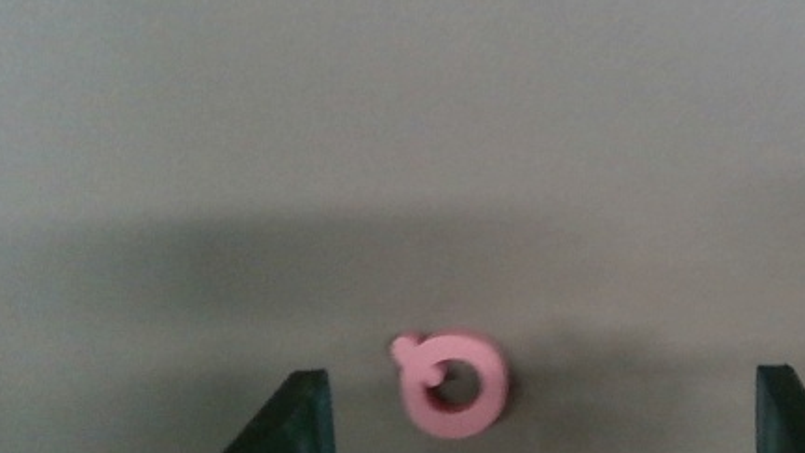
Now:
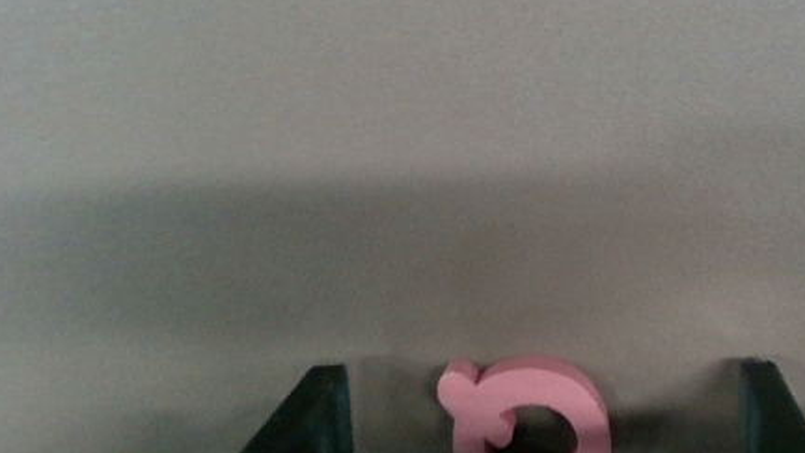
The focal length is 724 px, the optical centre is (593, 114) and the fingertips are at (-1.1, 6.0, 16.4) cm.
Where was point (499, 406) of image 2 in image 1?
[433, 360]
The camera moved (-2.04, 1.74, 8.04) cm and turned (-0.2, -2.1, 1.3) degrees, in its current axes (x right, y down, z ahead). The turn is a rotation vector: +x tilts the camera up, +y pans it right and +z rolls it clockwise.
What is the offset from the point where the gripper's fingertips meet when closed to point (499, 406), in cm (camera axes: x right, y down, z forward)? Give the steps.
In image 1: (433, 360)
Lens distortion: small
Without the rotation = (433, 360) rotated by (0.2, 2.1, -1.3) degrees = (466, 359)
Disparity in y = 359 - 406 = -47 px
Pixels from centre = 359 - 114 = 245 px
Depth = (focal length * move down - pixels from centre * move ahead) / disparity = (724 * 1.74 - 245 * 8.04) / (-47) = (1259.76 - 1969.8) / (-47) = -710.04 / (-47) = 15.1 cm
Right of the camera = (x - centre x) * depth / focal length = (499 - 593) * 15.1 / 724 = -2.0 cm
Down from the camera = (y - centre y) * depth / focal length = (406 - 114) * 15.1 / 724 = 6.1 cm
From the fingertips = (right, down, depth) - fingertips = (-2.0, 6.1, 15.1) - (-1.1, 6.0, 16.4) = (-0.9, 0.1, -1.3) cm
Between the fingers? yes
